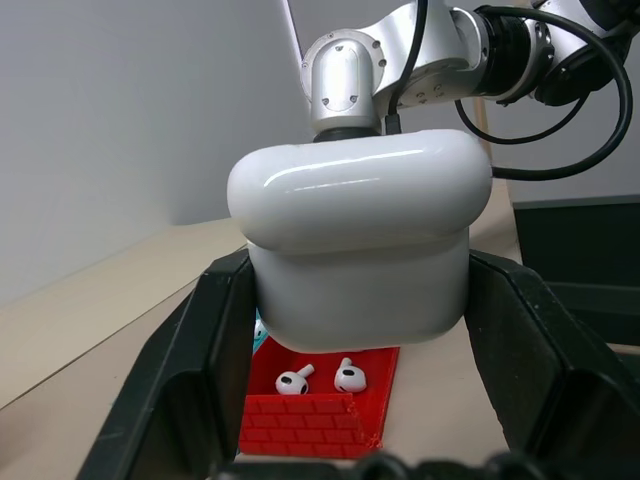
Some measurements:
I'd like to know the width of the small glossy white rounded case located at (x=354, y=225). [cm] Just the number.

4.7

